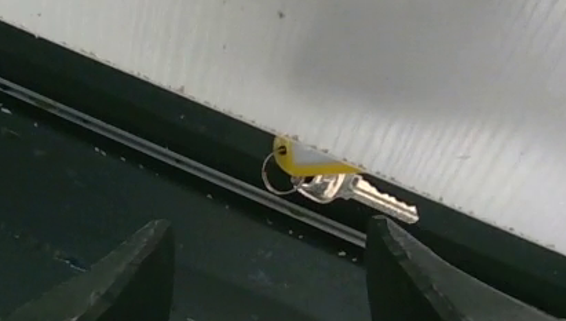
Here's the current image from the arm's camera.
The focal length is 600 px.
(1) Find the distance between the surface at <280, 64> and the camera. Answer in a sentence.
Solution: The camera is separated from the surface at <280, 64> by 8.0 inches.
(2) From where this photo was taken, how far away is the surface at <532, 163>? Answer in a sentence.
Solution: The surface at <532, 163> appears at a camera distance of 7.7 inches.
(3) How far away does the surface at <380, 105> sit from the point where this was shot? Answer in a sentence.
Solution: From the lens, the surface at <380, 105> is about 7.9 inches away.
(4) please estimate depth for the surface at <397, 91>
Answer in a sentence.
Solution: As far as I can tell, the surface at <397, 91> is 7.8 inches from the camera.
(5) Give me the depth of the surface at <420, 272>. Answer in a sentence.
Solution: The estimated depth of the surface at <420, 272> from the camera is 4.1 inches.
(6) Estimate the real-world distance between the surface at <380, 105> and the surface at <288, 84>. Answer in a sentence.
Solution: distance from the surface at <380, 105> to the surface at <288, 84> is roughly 1.3 inches
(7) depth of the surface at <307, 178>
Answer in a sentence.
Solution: In camera coordinates, the surface at <307, 178> has a depth of 9.0 inches.
